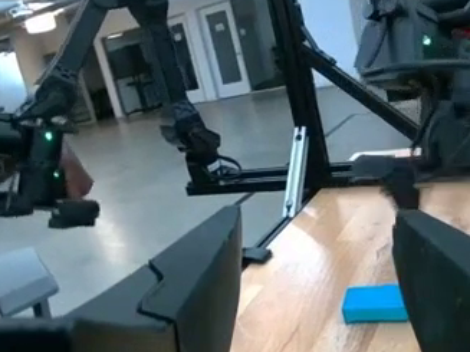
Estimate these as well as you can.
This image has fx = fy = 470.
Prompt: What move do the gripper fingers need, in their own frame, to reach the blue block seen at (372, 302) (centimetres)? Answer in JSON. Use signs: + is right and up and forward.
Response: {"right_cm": 7.8, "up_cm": -21.4, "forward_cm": 23.3}

